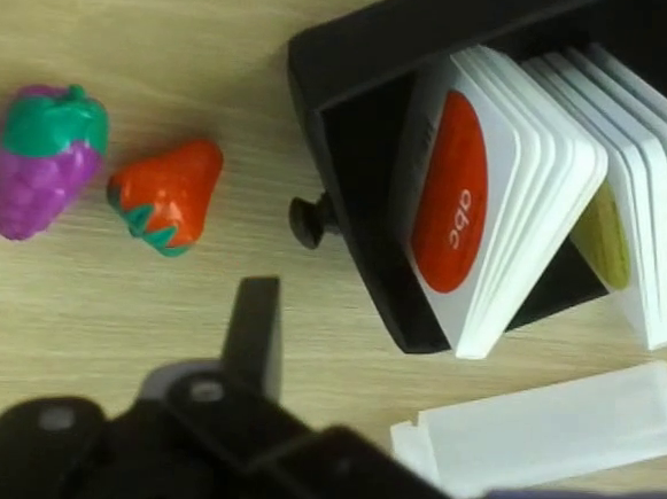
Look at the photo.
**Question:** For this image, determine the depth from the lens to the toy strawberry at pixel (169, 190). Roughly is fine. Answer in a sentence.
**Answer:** The toy strawberry at pixel (169, 190) is at a depth of 14 inches.

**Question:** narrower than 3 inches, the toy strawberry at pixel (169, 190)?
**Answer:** Yes.

